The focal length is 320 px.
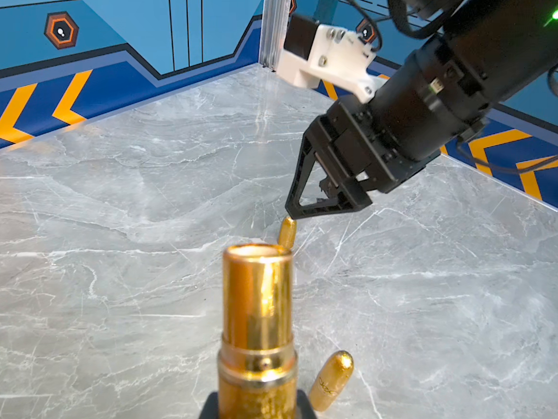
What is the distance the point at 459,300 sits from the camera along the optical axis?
365 mm

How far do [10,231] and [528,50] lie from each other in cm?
45.4

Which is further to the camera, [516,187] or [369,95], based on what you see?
[516,187]

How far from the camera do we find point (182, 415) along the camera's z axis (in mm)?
240

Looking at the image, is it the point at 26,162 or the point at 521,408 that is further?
the point at 26,162

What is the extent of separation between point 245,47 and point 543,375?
2.401 feet

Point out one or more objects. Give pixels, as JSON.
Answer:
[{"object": "uncapped lipstick", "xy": [257, 321]}]

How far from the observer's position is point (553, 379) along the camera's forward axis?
31.7 centimetres

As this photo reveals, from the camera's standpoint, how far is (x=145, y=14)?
1.750ft

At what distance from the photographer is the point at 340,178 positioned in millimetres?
250

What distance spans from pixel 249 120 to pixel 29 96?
0.328 m

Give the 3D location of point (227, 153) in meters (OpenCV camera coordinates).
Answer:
(-0.080, -0.079, 0.490)

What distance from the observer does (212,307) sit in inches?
12.13

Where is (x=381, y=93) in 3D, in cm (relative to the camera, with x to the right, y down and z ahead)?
(7.2, -7.7, 24.3)

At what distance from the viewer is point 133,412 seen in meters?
0.235

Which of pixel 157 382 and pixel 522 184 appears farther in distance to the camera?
pixel 522 184

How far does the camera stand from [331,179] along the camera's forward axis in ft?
0.843

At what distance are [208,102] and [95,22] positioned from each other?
20.1 centimetres
